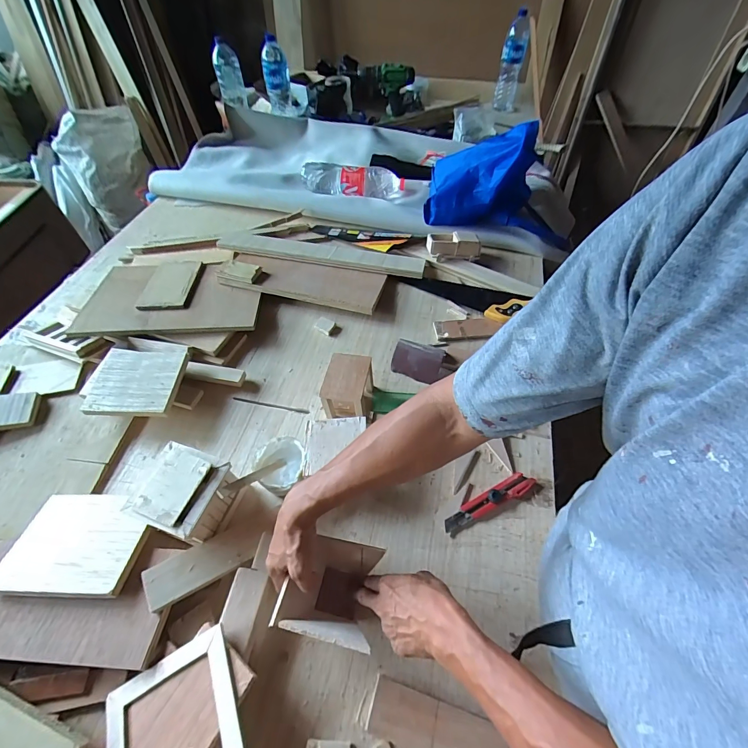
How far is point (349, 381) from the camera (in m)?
0.632
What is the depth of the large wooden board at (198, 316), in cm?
86.3
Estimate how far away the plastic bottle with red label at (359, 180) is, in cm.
112.4
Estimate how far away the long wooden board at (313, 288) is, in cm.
89.8
